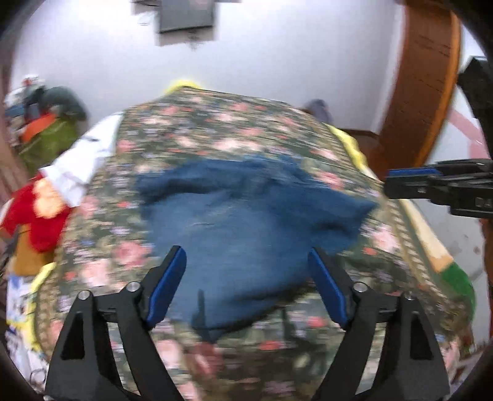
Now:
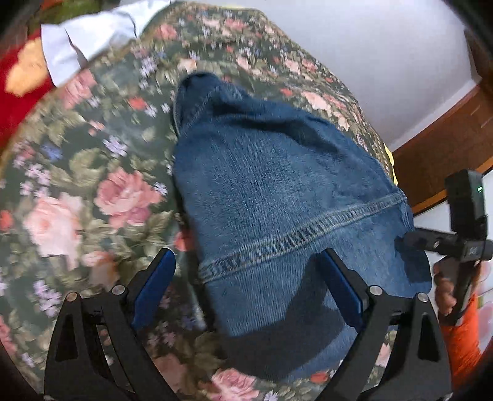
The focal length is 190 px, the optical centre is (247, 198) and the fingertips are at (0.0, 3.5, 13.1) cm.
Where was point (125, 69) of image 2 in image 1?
[109, 187]
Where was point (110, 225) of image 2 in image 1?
[125, 269]
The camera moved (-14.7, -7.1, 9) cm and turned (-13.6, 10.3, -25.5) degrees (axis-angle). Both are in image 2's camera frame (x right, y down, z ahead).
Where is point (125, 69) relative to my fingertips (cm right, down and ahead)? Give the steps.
Same point in image 1: (109, 187)
Lens distortion: too large to triangulate
Estimated depth ≈ 16.1 cm
Right of the camera ≈ -15.4 cm
Down from the camera ≈ -16.3 cm
From the fingertips = (right, down, depth) - fingertips = (-15.4, -16.3, 16.1) - (0.0, 3.5, 13.1) = (-15.4, -19.8, 3.0) cm
If I closed now, would that point be between the fingertips? no
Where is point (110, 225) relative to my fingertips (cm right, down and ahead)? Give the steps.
Same point in image 1: (125, 269)
Lens distortion: large, but it mostly cancels out here
With the camera's turn undone = (125, 269) rotated by (13.6, -10.3, 25.5) degrees = (63, 156)
Parallax in y = 156 - 225 = -69 px
Pixels from centre = 156 - 198 = -42 px
Depth = (focal length · move down - pixels from centre · move ahead) / parallax = (190 · (-7.1) - (-42) · 9) / (-69) = (-1349 - (-378)) / (-69) = -971 / (-69) = 14.1 cm
Right of the camera ≈ -12.6 cm
Down from the camera ≈ 2.5 cm
From the fingertips = (right, down, depth) - fingertips = (-12.6, 2.5, 14.1) - (0.0, 3.5, 13.1) = (-12.6, -1.0, 1.0) cm
If I closed now, would that point be between the fingertips? no
